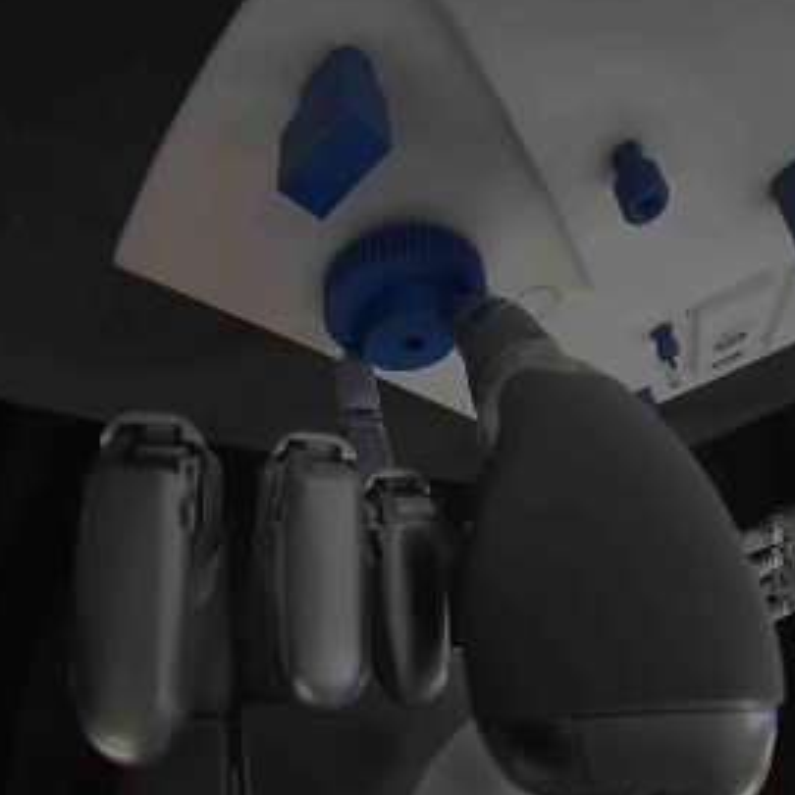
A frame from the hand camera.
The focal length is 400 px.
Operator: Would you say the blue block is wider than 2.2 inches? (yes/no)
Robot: No
